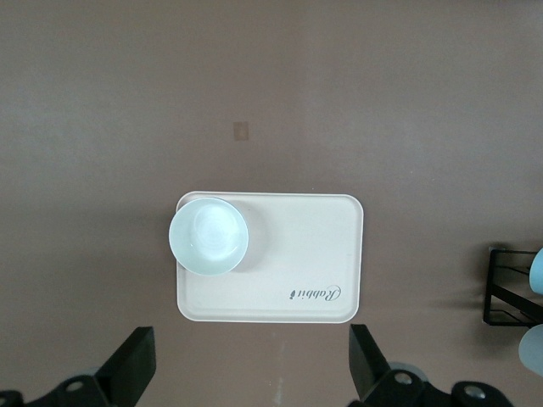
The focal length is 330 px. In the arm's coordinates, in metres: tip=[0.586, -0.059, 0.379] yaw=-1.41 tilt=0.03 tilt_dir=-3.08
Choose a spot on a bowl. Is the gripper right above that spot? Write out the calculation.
Bowl: pixel (208, 228)
Going straight down, the gripper lands at: (268, 217)
Error right in the image ≈ -0.098 m
Error up in the image ≈ -0.013 m
Image right, in the arm's axes = (cos(yaw), sin(yaw)) = (cos(-1.41), sin(-1.41)) = (0.160, -0.987)
Image up, in the arm's axes = (-sin(yaw), cos(yaw)) = (0.987, 0.160)
Move = error right * image right + error up * image up = -0.098 * (0.160, -0.987) + (-0.013) * (0.987, 0.160) = (-0.029, 0.095) m
Target = tip + move = (0.586, -0.059) + (-0.029, 0.095) = (0.557, 0.036) m
Distance to move = sqrt((-0.029)^2 + 0.095^2) = 0.099 m
Lined up (within 0.02 m)? 0.099 >= 0.02, so no
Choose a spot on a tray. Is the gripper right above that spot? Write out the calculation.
Tray: pixel (297, 275)
Going straight down, the gripper lands at: (268, 217)
Error right in the image ≈ 0.046 m
Error up in the image ≈ -0.099 m
Image right, in the arm's axes = (cos(yaw), sin(yaw)) = (cos(-1.41), sin(-1.41)) = (0.160, -0.987)
Image up, in the arm's axes = (-sin(yaw), cos(yaw)) = (0.987, 0.160)
Move = error right * image right + error up * image up = 0.046 * (0.160, -0.987) + (-0.099) * (0.987, 0.160) = (-0.090, -0.061) m
Target = tip + move = (0.586, -0.059) + (-0.090, -0.061) = (0.496, -0.120) m
Distance to move = sqrt((-0.090)^2 + (-0.061)^2) = 0.109 m
Lined up (within 0.02 m)? 0.109 >= 0.02, so no
